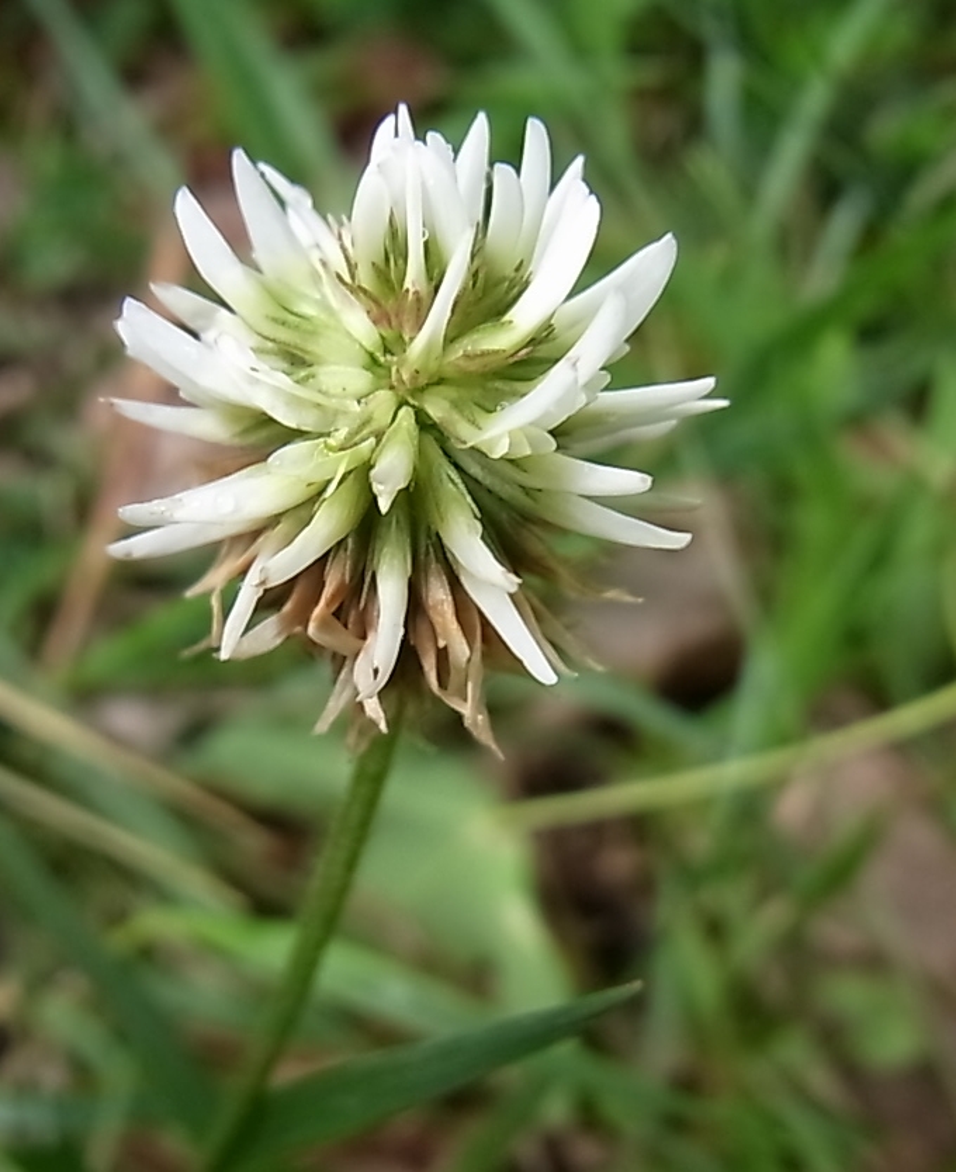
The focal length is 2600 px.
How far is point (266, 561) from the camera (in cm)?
8.5
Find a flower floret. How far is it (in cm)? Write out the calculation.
Location: (404, 411)
Opposite edges: (325, 725), (482, 118)
Apparent size = √((482 - 325)² + (725 - 118)²) = 627 px
Actual size ≈ 2.1 cm
Distance = focal length × actual size / apparent size = 2600 × 2.1 / 627 = 8.7 cm
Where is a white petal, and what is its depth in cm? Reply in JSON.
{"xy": [224, 500], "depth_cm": 8.5}
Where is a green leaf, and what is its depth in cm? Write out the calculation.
Location: (405, 1078)
Opposite edges: (245, 1140), (636, 988)
Apparent size = √((636 - 245)² + (1140 - 988)²) = 420 px
Actual size ≈ 1.6 cm
Distance = focal length × actual size / apparent size = 2600 × 1.6 / 420 = 9.9 cm
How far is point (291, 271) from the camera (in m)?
0.091
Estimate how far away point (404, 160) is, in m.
0.086
